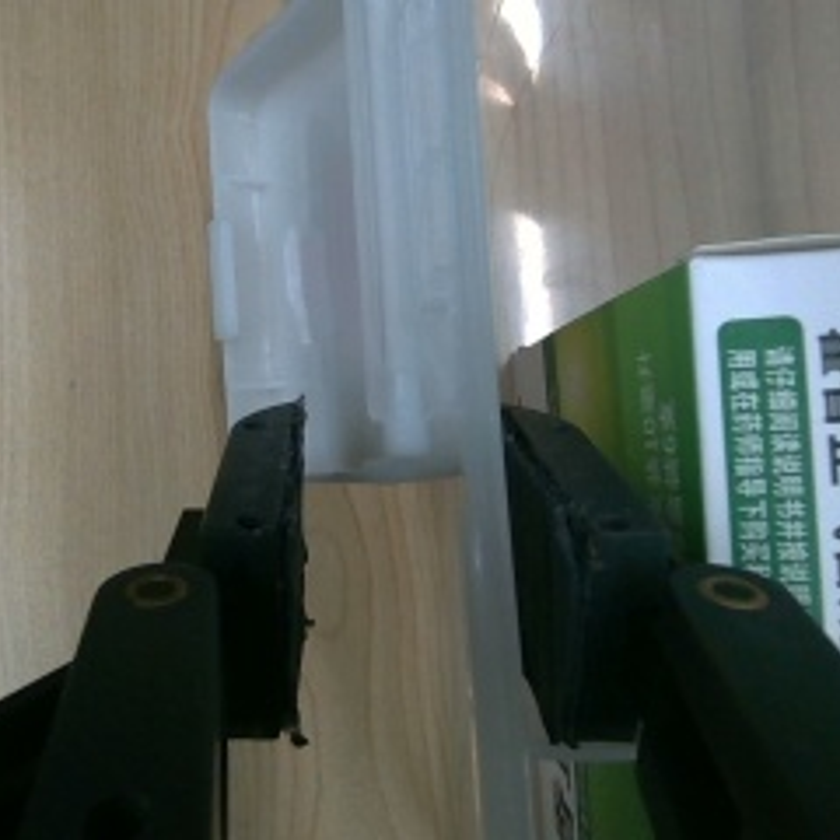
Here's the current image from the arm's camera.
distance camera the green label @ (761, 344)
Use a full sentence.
Looking through the camera, the green label @ (761, 344) is about 8.0 cm away.
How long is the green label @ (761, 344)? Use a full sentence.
Judging from the image, the green label @ (761, 344) is about 2.7 cm long.
